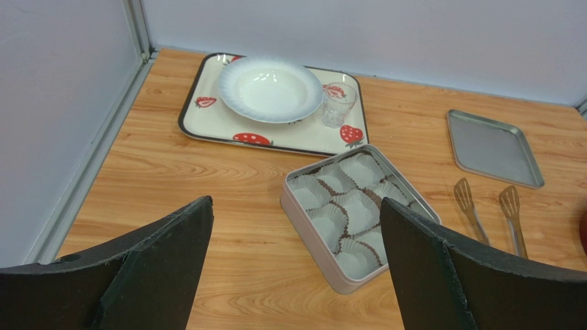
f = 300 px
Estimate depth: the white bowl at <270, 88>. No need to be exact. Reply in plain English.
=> Roughly 62 cm from the viewpoint.
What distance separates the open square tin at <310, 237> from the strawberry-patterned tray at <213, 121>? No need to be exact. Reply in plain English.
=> ~29 cm
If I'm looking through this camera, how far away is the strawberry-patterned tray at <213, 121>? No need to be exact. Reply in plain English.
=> Its depth is about 56 cm.
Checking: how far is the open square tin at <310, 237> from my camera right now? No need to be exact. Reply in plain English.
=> 42 cm.
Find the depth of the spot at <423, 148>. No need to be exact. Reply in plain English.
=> Roughly 62 cm from the viewpoint.
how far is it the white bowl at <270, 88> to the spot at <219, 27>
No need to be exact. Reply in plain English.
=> Best guess: 20 cm.
